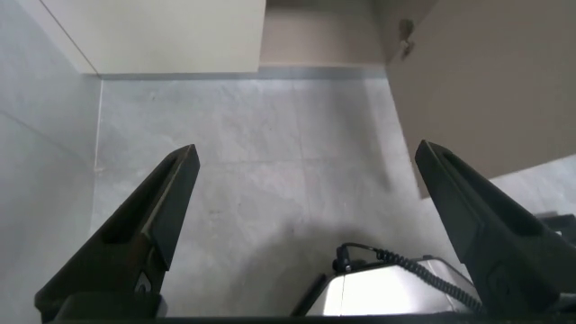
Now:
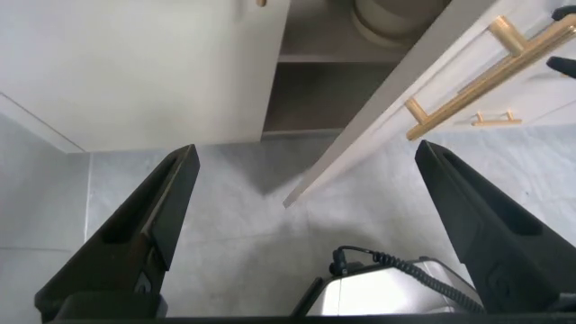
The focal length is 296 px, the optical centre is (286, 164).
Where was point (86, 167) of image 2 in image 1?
[98, 92]
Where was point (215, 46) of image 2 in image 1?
out of view
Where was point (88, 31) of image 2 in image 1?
out of view
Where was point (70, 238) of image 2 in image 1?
[83, 147]
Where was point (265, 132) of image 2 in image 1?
[259, 61]
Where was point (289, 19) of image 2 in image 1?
out of view
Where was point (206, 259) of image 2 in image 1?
[204, 177]
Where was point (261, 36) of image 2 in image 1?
out of view
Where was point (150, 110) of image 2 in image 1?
[156, 17]
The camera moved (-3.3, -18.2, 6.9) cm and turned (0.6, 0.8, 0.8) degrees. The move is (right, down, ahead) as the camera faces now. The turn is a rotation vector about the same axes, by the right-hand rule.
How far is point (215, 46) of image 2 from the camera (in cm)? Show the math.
In image 1: out of view, so can't triangulate
Depth ≈ 37.9 cm
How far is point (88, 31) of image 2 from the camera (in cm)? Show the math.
In image 1: out of view, so can't triangulate
Depth ≈ 32.2 cm
